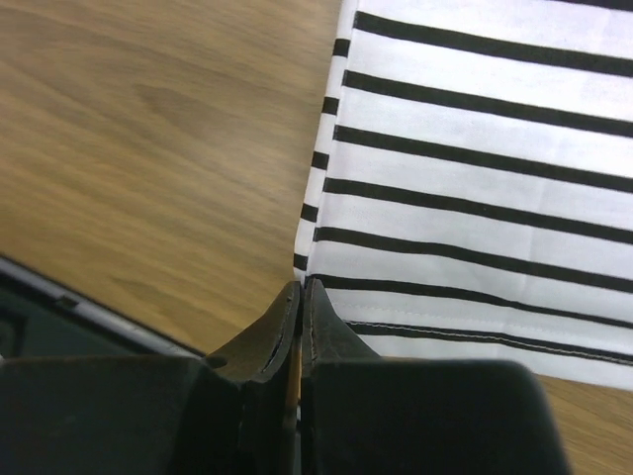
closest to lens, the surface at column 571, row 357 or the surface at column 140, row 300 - the surface at column 571, row 357
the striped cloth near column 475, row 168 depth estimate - 14.8 cm
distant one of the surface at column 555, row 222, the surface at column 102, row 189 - the surface at column 102, row 189
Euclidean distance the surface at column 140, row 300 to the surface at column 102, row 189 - 5.8 cm
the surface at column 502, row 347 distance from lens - 16.9 cm
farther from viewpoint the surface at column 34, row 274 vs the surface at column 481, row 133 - the surface at column 34, row 274
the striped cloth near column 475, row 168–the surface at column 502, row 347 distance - 7.9 cm
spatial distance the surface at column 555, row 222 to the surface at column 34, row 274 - 25.1 cm
